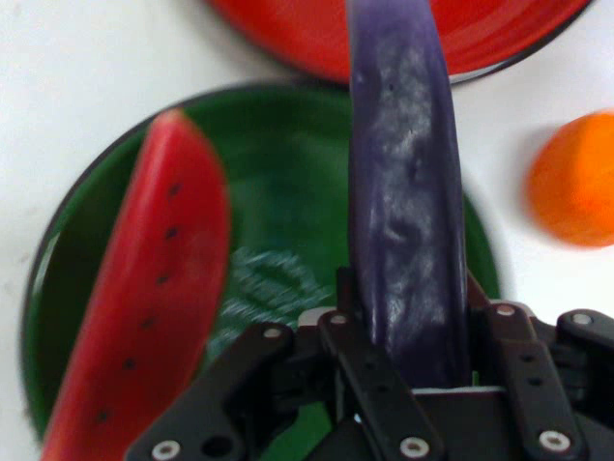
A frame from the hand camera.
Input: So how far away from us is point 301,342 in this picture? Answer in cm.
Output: Point 301,342 sits about 15.0 centimetres away.
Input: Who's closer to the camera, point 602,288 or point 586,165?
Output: Pretty sure it's point 586,165.
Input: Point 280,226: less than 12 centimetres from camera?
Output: No
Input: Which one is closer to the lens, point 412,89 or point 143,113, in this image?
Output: point 412,89
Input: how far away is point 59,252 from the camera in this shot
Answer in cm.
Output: The camera is 27.9 centimetres from point 59,252.
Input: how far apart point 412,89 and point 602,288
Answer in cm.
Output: About 19.2 centimetres, straight-line.
